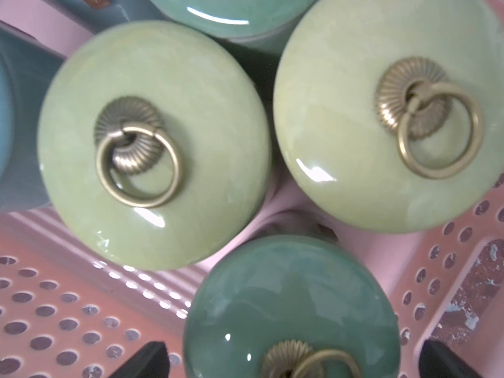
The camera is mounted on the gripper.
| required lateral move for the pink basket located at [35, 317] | left |
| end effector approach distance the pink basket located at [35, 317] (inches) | 1.6 |
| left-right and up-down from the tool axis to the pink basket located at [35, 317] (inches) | 5.5 to the left / 1.1 down |
